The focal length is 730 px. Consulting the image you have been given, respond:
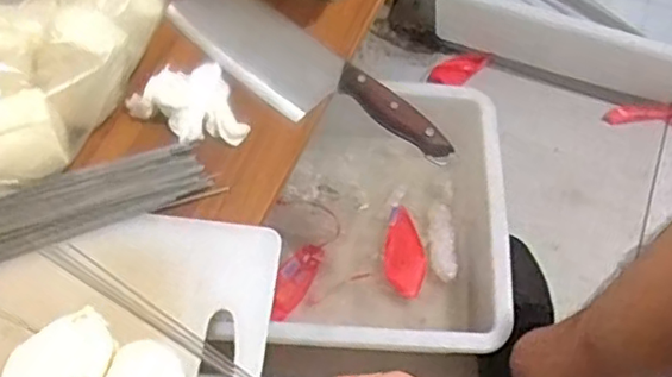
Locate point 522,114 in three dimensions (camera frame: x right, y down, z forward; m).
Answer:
(0.251, -0.099, 0.976)

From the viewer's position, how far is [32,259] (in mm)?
537

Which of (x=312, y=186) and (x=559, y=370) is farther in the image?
(x=312, y=186)

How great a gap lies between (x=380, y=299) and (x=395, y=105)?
27.7 cm

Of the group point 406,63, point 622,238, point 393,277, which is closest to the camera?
point 393,277

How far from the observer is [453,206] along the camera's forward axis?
87.3 cm

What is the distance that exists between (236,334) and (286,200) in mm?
349

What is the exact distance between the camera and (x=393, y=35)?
3.383 feet

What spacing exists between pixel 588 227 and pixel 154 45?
1.852 ft

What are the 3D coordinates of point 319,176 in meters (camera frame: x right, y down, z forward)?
(-0.020, -0.015, 0.884)

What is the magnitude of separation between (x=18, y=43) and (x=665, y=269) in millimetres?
502

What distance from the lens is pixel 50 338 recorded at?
0.385 m

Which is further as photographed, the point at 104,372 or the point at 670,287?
the point at 670,287

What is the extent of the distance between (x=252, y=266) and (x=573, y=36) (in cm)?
58.5

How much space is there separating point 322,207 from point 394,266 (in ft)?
0.364

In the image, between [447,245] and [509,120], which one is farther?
[509,120]

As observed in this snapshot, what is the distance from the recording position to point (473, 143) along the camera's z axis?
2.843 feet

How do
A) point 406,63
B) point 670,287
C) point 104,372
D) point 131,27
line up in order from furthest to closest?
1. point 406,63
2. point 131,27
3. point 670,287
4. point 104,372

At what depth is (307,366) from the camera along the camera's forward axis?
770 mm

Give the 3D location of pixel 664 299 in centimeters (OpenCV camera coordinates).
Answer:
(23.4, 7.9, 52.2)

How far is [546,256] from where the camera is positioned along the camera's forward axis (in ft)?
2.876

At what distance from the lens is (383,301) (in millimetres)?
821

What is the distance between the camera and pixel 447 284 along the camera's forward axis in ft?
2.698
